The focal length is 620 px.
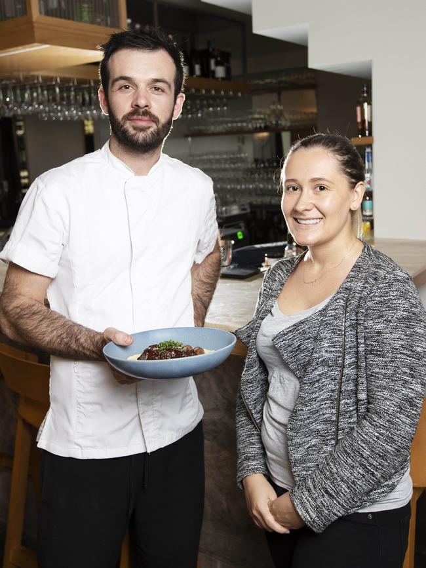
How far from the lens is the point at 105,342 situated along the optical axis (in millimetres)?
1399

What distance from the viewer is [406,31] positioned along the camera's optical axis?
3141mm

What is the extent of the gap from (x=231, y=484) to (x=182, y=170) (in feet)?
3.72

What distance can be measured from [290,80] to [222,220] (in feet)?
6.12

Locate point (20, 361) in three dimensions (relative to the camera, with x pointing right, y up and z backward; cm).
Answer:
(-56, -23, -183)

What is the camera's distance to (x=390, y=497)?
49.8 inches

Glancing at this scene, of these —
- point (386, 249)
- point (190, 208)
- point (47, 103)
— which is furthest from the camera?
point (47, 103)

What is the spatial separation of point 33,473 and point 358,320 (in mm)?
1561

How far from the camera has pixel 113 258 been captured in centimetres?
149

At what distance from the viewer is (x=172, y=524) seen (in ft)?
5.19

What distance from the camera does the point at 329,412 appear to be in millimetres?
1252

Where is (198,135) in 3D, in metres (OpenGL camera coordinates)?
(-0.16, 1.72, -7.21)

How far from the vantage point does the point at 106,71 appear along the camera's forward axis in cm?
153

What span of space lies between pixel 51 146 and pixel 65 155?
192 mm

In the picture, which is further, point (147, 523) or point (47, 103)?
point (47, 103)

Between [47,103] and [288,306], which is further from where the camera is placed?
[47,103]

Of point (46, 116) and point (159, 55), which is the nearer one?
point (159, 55)

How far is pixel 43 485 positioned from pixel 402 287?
98 centimetres

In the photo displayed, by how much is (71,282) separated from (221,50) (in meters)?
5.24

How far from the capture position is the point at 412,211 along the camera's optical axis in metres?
3.33

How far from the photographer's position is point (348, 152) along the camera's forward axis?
1.35 meters

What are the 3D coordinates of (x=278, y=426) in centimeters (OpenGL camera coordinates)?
(14, -31, -137)

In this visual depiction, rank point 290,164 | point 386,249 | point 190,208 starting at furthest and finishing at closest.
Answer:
1. point 386,249
2. point 190,208
3. point 290,164
